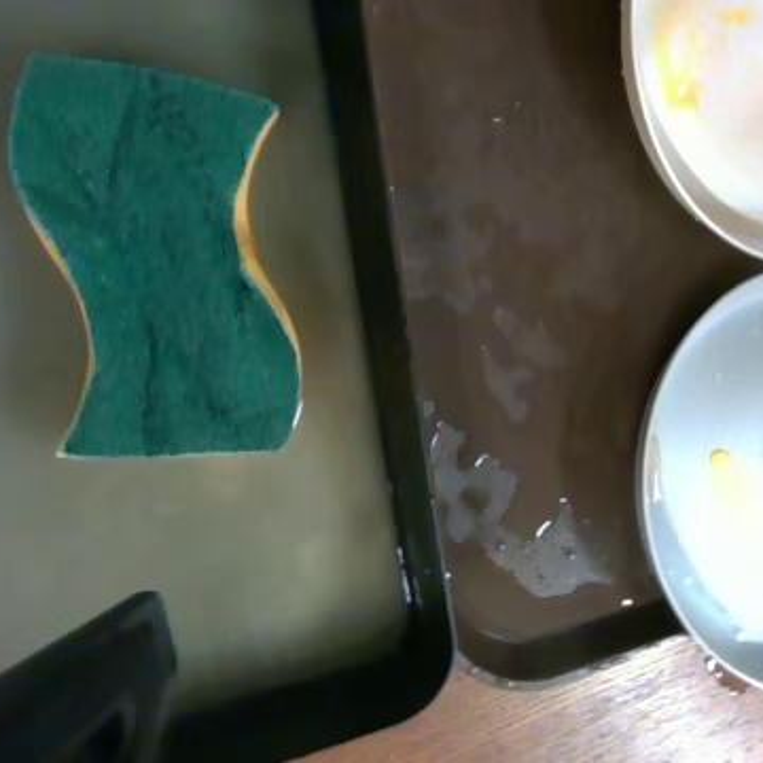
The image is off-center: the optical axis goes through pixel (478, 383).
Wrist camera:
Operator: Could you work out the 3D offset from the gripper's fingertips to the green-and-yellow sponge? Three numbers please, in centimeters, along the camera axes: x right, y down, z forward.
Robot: (-9.9, -10.4, 10.3)
